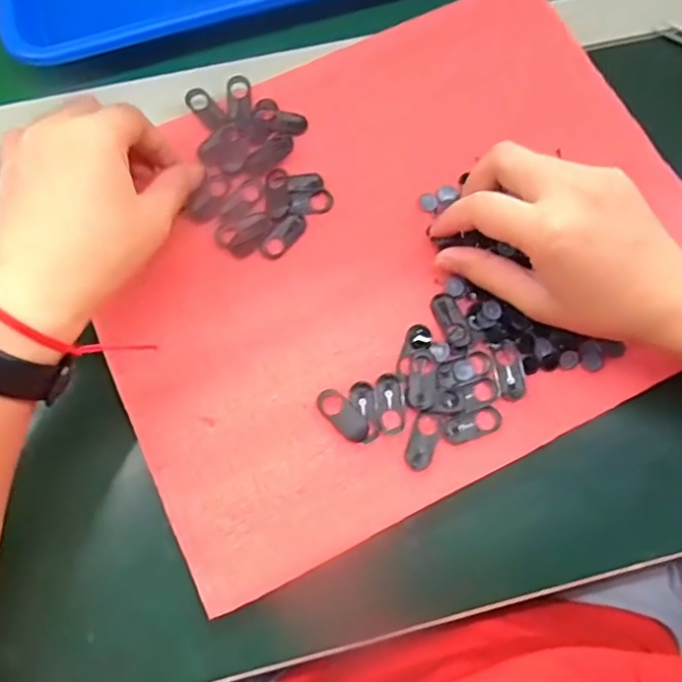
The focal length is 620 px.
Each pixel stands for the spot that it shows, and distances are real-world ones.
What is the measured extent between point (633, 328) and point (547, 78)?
0.18 meters

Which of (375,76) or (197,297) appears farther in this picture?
(375,76)

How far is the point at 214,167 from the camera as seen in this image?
0.36 meters

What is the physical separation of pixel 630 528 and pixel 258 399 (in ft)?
0.66

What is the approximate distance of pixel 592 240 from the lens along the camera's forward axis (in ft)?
0.92

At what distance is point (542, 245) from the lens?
280 mm

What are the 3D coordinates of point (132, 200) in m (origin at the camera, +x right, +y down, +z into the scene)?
(-0.096, -0.065, 0.281)

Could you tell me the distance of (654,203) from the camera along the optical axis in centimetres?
37.1

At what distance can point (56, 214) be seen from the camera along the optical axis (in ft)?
0.84

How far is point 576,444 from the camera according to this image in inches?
12.81

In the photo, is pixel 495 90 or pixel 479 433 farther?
pixel 495 90

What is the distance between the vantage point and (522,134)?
36.9cm

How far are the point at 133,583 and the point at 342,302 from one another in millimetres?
179

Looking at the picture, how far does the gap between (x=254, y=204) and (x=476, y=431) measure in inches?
6.92

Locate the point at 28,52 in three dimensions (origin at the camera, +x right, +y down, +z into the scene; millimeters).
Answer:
(-195, -180, 375)

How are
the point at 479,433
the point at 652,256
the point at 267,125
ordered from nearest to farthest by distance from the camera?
1. the point at 652,256
2. the point at 479,433
3. the point at 267,125

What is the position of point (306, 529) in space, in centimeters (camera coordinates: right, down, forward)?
(-1.7, 9.3, 31.5)

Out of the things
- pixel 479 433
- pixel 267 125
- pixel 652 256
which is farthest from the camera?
pixel 267 125

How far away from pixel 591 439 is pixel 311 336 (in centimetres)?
15.7

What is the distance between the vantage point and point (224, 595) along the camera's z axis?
1.010 ft

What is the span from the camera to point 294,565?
0.31 meters

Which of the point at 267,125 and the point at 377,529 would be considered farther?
the point at 267,125

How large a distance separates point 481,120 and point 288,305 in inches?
6.55
